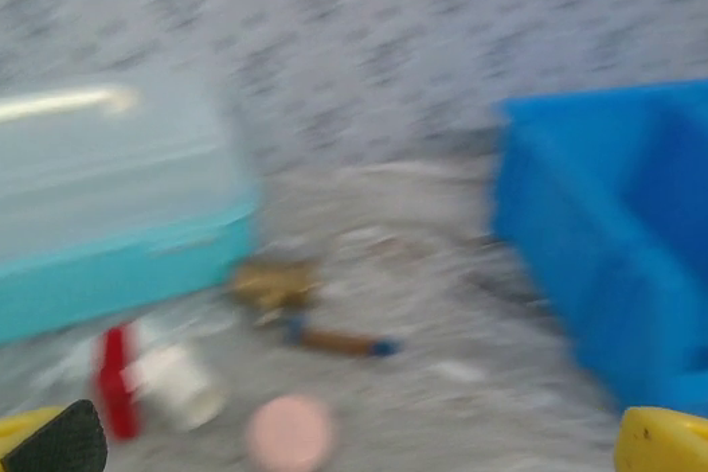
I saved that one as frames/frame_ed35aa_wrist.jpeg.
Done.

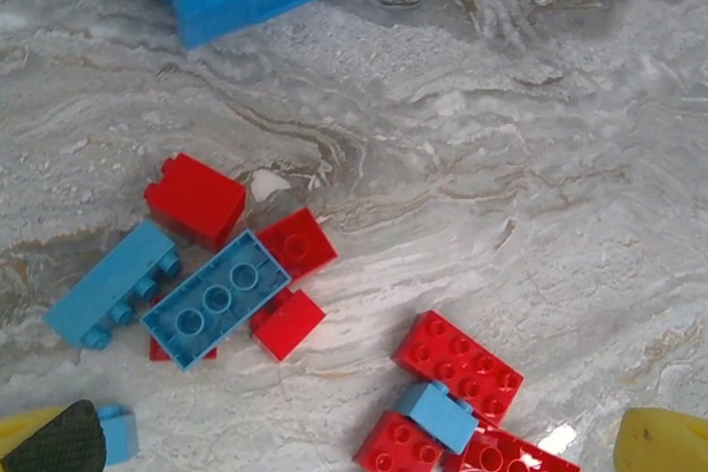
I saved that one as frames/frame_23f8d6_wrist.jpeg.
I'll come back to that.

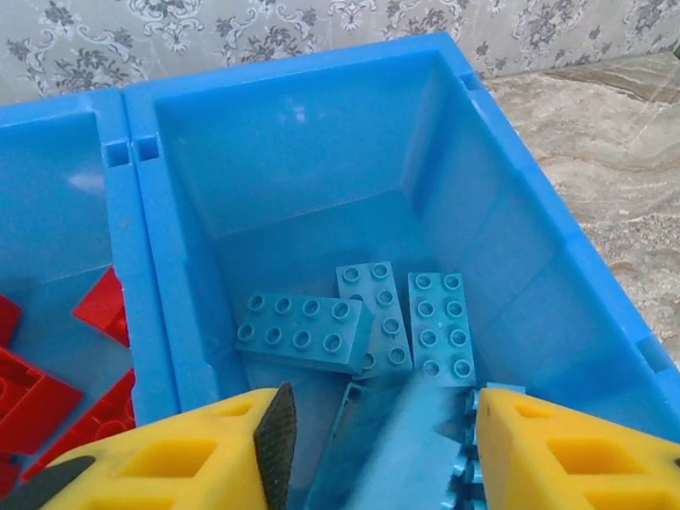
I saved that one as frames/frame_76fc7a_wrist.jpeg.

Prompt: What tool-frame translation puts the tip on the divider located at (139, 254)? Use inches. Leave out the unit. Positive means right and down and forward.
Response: -3.2, -0.1, 2.5

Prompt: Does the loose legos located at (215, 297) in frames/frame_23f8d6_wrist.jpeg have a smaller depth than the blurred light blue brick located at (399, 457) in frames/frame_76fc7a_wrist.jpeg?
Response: nope

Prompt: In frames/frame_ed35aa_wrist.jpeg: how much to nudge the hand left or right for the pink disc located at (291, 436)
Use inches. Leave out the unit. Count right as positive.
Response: -1.4

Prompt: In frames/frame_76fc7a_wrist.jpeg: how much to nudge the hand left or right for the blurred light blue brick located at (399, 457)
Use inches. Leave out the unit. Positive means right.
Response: 0.3

